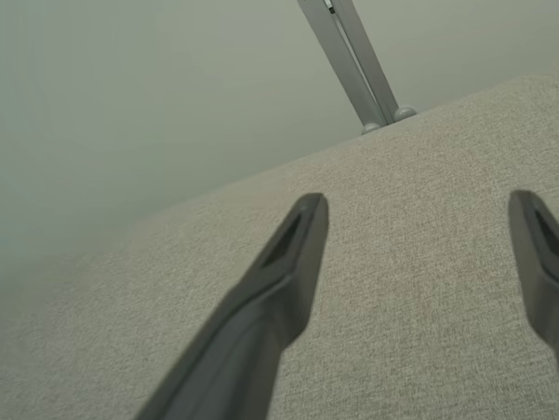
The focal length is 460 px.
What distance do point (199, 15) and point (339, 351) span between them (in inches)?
22.09

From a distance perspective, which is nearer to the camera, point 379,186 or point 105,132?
point 379,186

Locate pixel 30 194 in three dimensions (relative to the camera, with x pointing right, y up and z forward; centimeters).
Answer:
(-41.1, 3.1, 89.8)

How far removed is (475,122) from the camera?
0.367 metres

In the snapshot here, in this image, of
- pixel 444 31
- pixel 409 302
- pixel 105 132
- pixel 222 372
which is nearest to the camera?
pixel 222 372

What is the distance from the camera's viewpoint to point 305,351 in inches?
10.73

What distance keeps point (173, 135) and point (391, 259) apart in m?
0.574

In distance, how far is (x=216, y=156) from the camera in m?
0.806

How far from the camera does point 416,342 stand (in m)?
0.237

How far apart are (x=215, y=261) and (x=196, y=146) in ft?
1.415

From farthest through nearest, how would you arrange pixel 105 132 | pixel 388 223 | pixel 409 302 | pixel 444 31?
pixel 105 132, pixel 444 31, pixel 388 223, pixel 409 302

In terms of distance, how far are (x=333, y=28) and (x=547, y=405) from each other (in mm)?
588

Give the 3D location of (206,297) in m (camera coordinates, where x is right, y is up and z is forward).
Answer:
(-0.050, -0.063, 0.365)

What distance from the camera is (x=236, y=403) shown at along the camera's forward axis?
7.0 centimetres

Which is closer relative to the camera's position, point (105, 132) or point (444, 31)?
point (444, 31)

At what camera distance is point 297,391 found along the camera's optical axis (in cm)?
25.7

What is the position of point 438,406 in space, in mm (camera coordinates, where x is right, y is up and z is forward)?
(72, -91, 208)

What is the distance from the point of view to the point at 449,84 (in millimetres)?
670

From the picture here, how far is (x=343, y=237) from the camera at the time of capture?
333 mm

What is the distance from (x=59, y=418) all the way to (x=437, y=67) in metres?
0.600

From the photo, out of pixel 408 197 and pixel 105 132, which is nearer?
pixel 408 197

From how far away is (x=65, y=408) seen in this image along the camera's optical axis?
1.173 ft

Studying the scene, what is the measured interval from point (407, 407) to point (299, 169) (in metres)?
0.282
